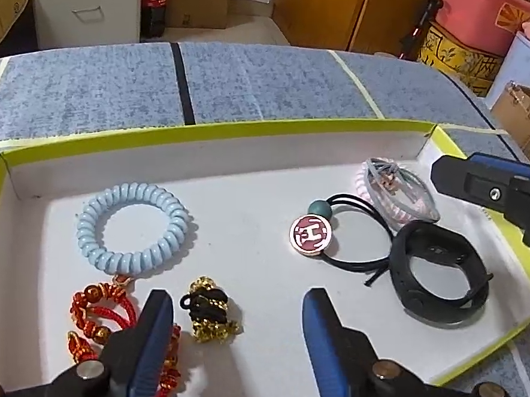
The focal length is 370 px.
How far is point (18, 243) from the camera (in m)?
0.158
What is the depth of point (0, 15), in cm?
78.0
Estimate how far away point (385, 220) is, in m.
0.201
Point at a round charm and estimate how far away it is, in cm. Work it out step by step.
Pixel: (309, 236)
Endpoints: (295, 249), (326, 219)
Size in pixels = sqrt((326 - 295)^2 + (249 - 219)^2) = 43 px
True size ≈ 2.2 cm
Depth = focal length * true size / size in pixels = 370 * 2.2 / 43 = 18.9 cm
